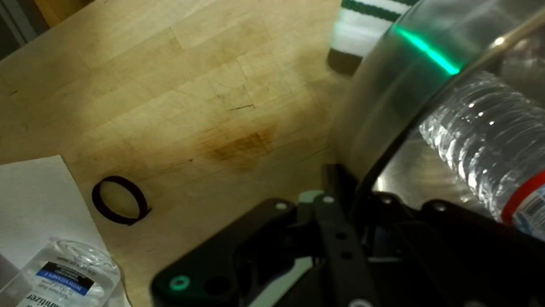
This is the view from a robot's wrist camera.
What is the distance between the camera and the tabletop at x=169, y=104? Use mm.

Estimated at 311 millimetres.

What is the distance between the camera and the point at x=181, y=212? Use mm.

Estimated at 371 millimetres.

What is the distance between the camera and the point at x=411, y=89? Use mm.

Estimated at 106 millimetres.

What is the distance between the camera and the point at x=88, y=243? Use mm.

Estimated at 412 millimetres.

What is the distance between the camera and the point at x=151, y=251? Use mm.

Estimated at 406 millimetres.

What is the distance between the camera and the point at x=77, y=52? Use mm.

Estimated at 299 millimetres.

